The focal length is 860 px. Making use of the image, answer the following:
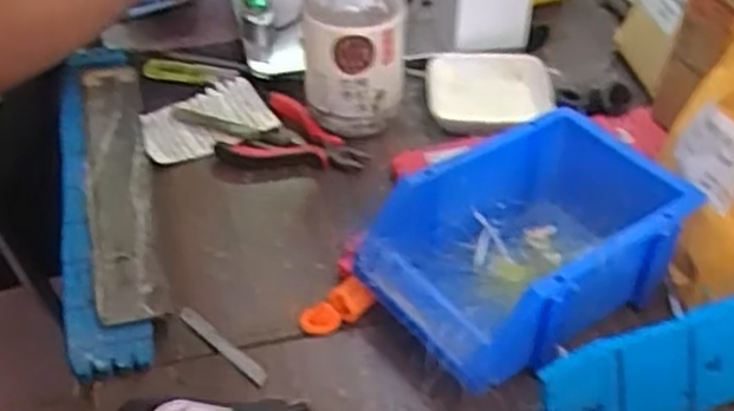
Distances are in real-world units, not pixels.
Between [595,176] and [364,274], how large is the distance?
0.600 ft

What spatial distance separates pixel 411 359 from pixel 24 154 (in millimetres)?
475

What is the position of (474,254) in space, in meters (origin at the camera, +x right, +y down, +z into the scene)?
(0.072, 0.033, 0.569)

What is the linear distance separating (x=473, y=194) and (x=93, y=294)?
254 millimetres

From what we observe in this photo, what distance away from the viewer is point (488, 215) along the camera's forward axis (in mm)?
587

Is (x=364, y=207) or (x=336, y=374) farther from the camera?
(x=364, y=207)

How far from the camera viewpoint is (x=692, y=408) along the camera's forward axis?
479 mm

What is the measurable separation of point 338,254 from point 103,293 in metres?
0.15

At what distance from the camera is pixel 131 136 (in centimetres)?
69.0

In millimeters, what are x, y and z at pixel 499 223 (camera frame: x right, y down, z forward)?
(92, 13, 593)

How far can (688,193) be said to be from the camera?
1.696 ft

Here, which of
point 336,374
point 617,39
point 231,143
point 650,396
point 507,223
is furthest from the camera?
point 617,39

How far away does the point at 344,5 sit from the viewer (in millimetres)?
650

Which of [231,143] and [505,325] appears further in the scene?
[231,143]

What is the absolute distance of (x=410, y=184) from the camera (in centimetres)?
54.5

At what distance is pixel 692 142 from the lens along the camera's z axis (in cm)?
53.7

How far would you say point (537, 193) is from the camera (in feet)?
1.99

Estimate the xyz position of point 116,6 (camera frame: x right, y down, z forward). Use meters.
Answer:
(-0.226, -0.180, 0.776)

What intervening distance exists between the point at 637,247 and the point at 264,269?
0.815ft

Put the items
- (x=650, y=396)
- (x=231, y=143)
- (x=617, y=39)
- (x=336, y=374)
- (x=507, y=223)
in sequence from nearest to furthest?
(x=650, y=396) < (x=336, y=374) < (x=507, y=223) < (x=231, y=143) < (x=617, y=39)

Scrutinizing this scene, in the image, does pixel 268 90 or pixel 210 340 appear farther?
pixel 268 90

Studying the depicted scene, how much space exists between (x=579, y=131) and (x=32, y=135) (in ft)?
1.65

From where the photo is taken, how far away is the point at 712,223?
514 millimetres
